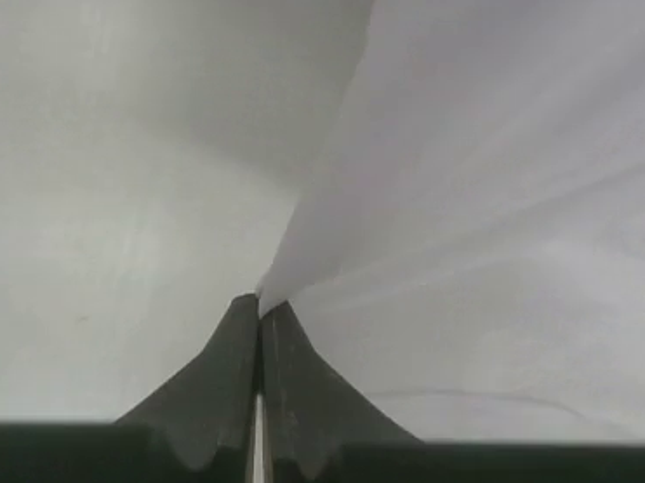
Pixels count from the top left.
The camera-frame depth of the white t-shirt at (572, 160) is 355 mm.
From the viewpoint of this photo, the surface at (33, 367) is 357 mm away.
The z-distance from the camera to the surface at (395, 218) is 357 mm.
